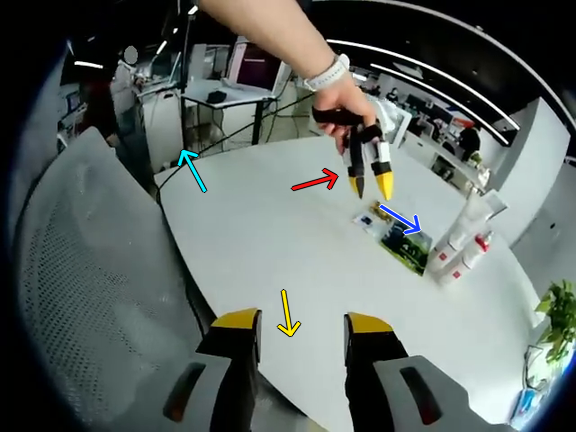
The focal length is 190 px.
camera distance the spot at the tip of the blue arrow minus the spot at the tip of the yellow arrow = 21 centimetres
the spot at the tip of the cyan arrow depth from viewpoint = 143 centimetres
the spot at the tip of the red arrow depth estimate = 49 centimetres
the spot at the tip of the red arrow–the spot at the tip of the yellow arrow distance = 40 centimetres
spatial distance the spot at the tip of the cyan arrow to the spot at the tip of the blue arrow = 185 centimetres
